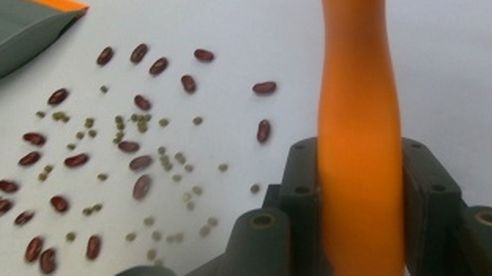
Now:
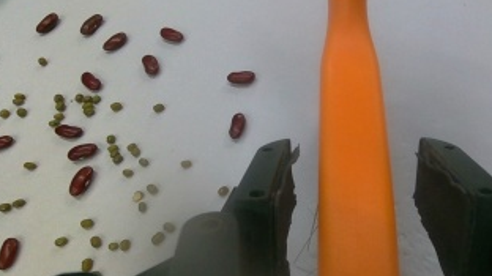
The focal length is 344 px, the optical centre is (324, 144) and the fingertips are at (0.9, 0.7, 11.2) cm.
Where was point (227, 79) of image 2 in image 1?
[253, 90]
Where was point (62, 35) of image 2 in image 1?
[116, 65]
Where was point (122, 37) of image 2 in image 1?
[163, 61]
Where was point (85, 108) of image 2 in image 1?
[140, 125]
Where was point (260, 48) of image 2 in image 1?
[281, 59]
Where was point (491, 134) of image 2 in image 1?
out of view
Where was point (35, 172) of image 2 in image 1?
[106, 182]
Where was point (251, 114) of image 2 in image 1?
[275, 119]
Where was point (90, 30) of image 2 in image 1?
[138, 58]
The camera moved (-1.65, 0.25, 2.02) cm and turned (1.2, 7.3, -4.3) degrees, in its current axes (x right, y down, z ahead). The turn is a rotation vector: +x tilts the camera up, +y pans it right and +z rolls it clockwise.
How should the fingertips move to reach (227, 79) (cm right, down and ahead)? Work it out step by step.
In image 1: (253, 90)
Lens distortion: small
With the camera's turn undone = (253, 90) rotated by (-1.2, -7.3, 4.3) degrees = (210, 89)
Disparity in x = 210 - 227 = -17 px
Pixels from centre = 210 - 324 = -114 px
Depth = (focal length · move right - pixels from centre · move ahead) / disparity = (344 · (-1.65) - (-114) · 2.02) / (-17) = (-567.6 - (-230.28)) / (-17) = -337.32 / (-17) = 19.8 cm
Right of the camera = (x - centre x) · depth / focal length = (227 - 324) · 19.8 / 344 = -5.6 cm
Down from the camera = (y - centre y) · depth / focal length = (79 - 144) · 19.8 / 344 = -3.7 cm
Offset = (right, down, depth) - fingertips = (-5.6, -3.7, 19.8) - (0.9, 0.7, 11.2) = (-6.5, -4.4, 8.6) cm
Would closing now pinch that exact spot? no
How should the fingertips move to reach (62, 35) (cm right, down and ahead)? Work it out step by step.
In image 1: (116, 65)
Lens distortion: small, but the point shifts too little to triangulate reliably
Estimated depth ≈ 22.8 cm
Right of the camera ≈ -17.6 cm
Down from the camera ≈ -7.3 cm
Offset = (right, down, depth) - fingertips = (-17.6, -7.3, 22.8) - (0.9, 0.7, 11.2) = (-18.5, -8.0, 11.6) cm
Would closing now pinch that exact spot? no
